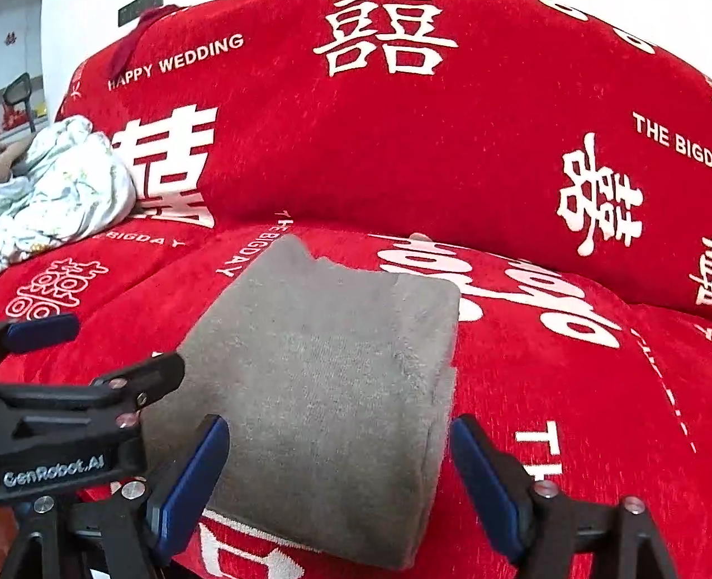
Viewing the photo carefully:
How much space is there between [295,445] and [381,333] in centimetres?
10.5

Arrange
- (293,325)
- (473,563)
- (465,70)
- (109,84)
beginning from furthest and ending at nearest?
(109,84), (465,70), (293,325), (473,563)

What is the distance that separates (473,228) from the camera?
0.54 meters

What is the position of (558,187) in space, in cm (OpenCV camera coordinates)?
(32.7, -17.3, 47.3)

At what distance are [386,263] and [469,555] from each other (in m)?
0.38

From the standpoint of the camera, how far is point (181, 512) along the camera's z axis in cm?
6.5

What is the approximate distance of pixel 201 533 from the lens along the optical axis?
0.19 metres

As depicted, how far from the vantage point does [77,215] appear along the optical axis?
21.54 inches

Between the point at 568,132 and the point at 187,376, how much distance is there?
24.71 inches

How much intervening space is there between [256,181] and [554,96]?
55.8 cm

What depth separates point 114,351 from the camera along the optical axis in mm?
297

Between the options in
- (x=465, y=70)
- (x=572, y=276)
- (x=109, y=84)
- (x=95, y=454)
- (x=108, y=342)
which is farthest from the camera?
(x=109, y=84)

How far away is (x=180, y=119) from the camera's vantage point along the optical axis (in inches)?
24.95

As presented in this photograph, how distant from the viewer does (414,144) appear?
1.690 ft

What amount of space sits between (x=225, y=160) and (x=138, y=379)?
0.60 m

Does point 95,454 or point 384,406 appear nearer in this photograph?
point 95,454

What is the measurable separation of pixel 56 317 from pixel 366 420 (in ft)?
0.67

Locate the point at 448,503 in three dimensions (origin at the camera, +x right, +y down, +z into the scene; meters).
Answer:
(0.065, 0.142, 0.194)

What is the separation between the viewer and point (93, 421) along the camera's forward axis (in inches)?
3.03

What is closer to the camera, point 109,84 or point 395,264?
point 395,264

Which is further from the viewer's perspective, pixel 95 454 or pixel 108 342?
pixel 108 342

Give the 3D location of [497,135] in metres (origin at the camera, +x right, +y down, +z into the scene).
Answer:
(0.228, -0.254, 0.484)

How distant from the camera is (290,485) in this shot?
0.17 metres
